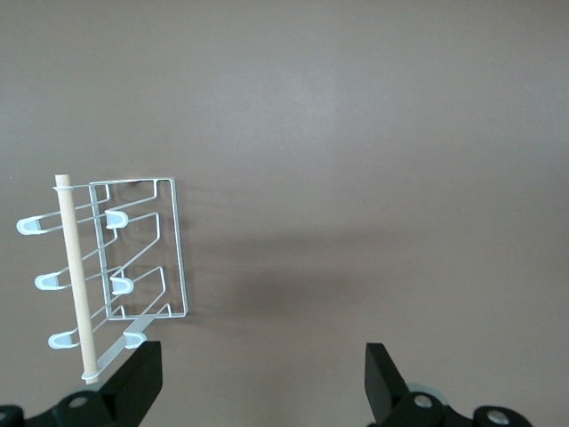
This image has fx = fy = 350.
The z-distance from the camera to the spot at column 143, row 117 is 52.2 cm.
The z-distance from the camera to the rack at column 143, row 253 is 55.6 cm.
The z-distance from the camera to the spot at column 313, row 227 is 54.4 cm.
The z-distance from the camera to the spot at column 395, row 32 is 49.5 cm.
The z-distance from the camera to the spot at column 92, row 83 is 51.5 cm.
The z-distance from the camera to the spot at column 553, row 412 is 58.7 cm.
